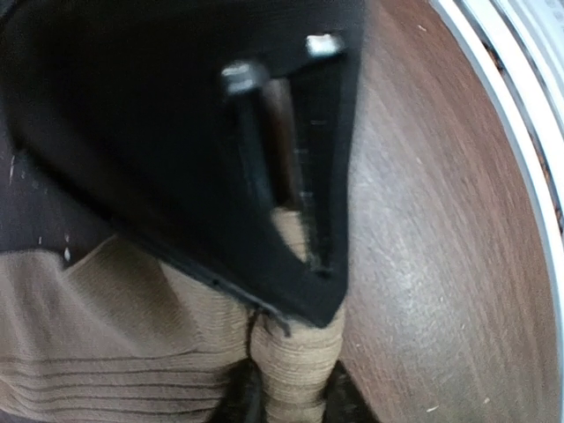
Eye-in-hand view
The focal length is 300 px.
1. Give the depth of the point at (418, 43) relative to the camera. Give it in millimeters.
102
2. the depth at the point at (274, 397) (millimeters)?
79
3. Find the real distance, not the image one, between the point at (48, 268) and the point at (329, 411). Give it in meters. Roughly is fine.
0.11
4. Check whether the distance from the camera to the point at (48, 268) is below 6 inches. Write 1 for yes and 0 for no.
1
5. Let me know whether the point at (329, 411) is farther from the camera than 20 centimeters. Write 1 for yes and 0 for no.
0
